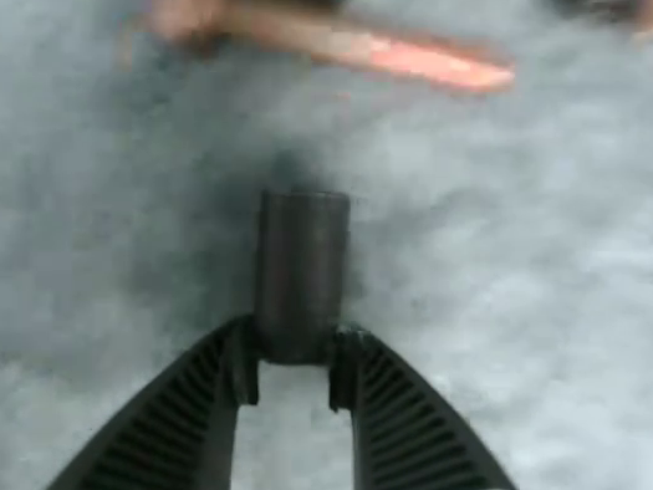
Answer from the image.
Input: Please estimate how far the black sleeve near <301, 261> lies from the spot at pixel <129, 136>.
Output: About 5 centimetres, straight-line.
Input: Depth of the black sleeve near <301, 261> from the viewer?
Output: 11 centimetres or so.
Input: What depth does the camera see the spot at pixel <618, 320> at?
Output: About 13 centimetres.
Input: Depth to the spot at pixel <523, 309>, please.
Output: The camera is 13 centimetres from the spot at pixel <523, 309>.
